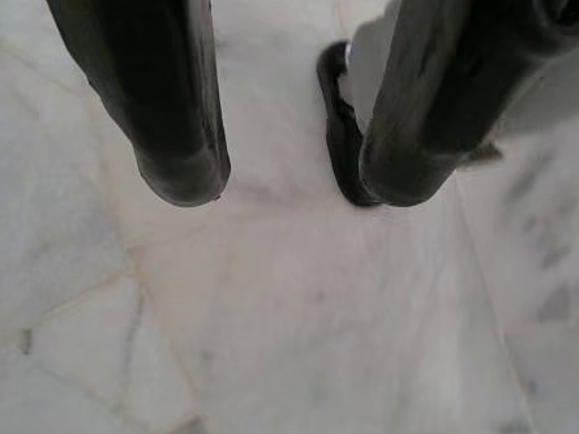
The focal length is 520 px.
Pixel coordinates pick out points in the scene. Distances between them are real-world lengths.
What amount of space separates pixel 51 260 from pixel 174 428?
9.63 inches

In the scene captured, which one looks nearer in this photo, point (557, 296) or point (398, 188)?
point (398, 188)

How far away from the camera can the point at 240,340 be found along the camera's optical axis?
23.89 inches

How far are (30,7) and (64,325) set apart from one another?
36.6 centimetres

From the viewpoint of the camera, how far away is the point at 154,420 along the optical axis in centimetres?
60.9

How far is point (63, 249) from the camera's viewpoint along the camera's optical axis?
0.60m

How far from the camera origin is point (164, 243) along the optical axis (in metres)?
0.60

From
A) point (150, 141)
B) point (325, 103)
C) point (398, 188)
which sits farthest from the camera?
point (325, 103)

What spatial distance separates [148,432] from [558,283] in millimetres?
521

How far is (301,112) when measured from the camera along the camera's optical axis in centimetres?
59.6

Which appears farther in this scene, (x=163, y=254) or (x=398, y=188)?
(x=163, y=254)

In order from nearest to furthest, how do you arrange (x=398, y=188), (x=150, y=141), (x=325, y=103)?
(x=150, y=141)
(x=398, y=188)
(x=325, y=103)

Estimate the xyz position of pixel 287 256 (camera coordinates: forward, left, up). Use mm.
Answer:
(603, 2, -46)

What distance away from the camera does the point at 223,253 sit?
0.60 metres

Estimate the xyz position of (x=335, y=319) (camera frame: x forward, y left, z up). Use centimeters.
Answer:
(60.8, -5.5, -12.2)

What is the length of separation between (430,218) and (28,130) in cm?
47.8

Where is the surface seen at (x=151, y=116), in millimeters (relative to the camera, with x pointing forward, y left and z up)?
(67, 18, 13)

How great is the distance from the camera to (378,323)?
61.0 centimetres

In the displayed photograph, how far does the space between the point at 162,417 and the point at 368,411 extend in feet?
0.80

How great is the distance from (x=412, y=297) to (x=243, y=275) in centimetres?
20.2

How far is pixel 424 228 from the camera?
60.8 centimetres

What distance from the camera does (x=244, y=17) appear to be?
23.18 inches

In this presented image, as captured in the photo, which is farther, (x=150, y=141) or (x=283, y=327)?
(x=283, y=327)
